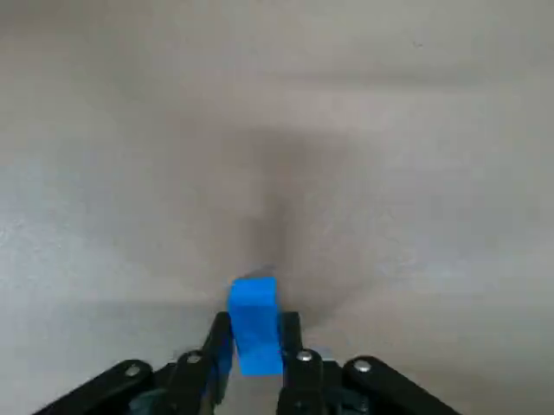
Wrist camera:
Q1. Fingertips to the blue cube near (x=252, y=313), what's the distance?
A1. Approx. 1.0 inches.

